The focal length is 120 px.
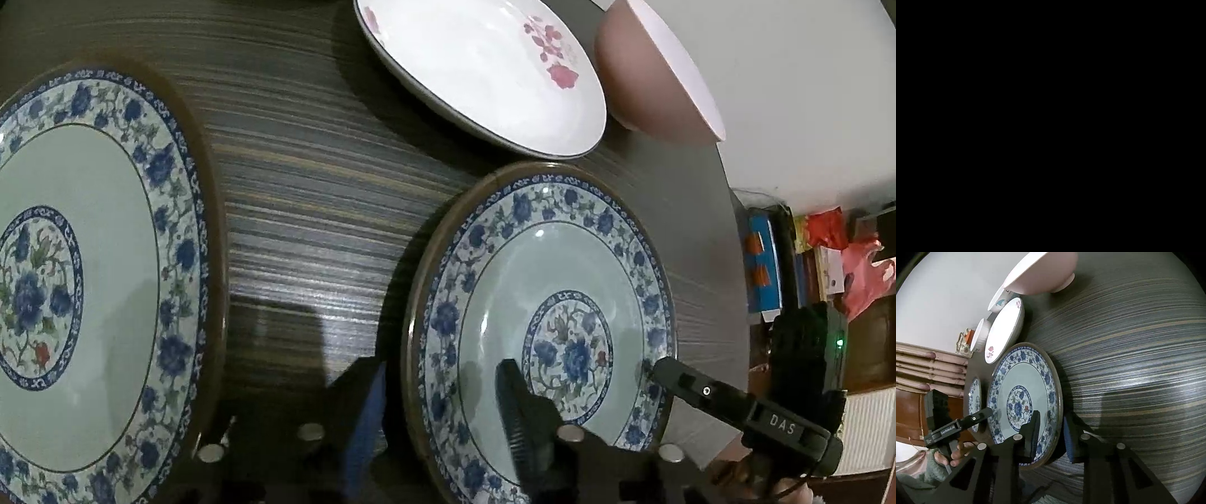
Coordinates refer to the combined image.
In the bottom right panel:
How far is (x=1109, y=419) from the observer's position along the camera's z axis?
97mm

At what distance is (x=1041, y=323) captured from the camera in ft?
0.598

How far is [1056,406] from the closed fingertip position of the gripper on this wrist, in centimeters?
2.5

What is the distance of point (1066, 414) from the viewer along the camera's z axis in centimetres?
10.6

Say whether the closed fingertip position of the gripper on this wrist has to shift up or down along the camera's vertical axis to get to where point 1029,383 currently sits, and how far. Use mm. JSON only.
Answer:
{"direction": "up", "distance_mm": 37}

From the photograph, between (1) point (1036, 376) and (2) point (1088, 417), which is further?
(1) point (1036, 376)

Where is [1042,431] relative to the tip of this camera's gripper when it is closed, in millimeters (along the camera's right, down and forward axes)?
(-11, 20, 3)

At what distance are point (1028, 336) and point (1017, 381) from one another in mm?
84

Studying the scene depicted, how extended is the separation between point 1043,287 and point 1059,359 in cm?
11.6

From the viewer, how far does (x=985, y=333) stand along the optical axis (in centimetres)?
28.0

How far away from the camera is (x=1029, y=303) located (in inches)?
8.89

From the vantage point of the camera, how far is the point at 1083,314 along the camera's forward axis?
13.1 centimetres

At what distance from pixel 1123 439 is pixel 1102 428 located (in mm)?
24

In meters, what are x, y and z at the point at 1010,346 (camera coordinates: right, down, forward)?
(-0.073, -0.067, 0.200)

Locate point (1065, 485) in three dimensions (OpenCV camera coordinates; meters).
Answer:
(0.019, 0.130, 0.110)

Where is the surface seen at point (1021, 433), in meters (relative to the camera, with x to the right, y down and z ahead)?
(-0.023, 0.038, 0.085)

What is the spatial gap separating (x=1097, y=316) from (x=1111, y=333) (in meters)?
0.030

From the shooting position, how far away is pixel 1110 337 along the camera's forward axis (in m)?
0.106

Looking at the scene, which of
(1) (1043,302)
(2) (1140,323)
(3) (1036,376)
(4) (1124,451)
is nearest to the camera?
(4) (1124,451)

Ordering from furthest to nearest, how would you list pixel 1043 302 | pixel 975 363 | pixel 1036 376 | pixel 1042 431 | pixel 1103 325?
pixel 975 363, pixel 1043 302, pixel 1036 376, pixel 1042 431, pixel 1103 325

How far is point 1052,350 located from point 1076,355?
3.9 centimetres

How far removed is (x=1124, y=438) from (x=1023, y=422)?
133 millimetres

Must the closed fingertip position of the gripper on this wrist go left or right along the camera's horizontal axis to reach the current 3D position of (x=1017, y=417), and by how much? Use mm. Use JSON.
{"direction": "left", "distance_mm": 53}

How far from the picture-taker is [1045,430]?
0.129 metres

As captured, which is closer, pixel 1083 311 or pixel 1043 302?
pixel 1083 311

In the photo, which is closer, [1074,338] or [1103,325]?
[1103,325]

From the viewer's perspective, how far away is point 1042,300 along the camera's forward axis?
0.638 feet
